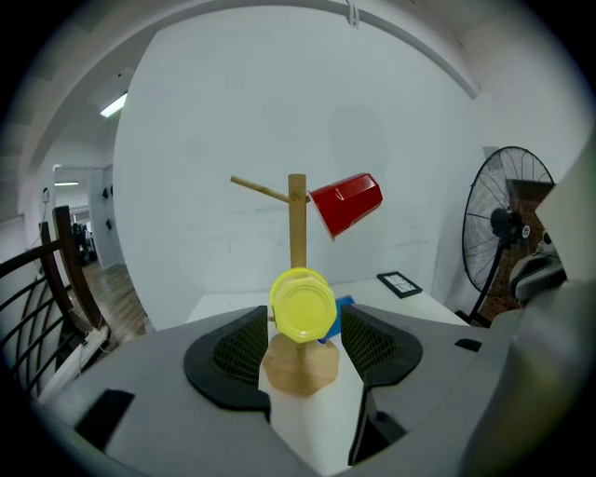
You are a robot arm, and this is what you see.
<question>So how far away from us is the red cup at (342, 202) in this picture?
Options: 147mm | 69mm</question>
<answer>147mm</answer>
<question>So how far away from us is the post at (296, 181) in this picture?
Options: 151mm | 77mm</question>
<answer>151mm</answer>
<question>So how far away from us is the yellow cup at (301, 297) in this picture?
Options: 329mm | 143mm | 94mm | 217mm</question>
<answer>94mm</answer>
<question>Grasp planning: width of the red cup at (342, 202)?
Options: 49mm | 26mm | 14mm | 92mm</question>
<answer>49mm</answer>
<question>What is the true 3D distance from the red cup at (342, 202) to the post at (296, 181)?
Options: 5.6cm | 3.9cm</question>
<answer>5.6cm</answer>
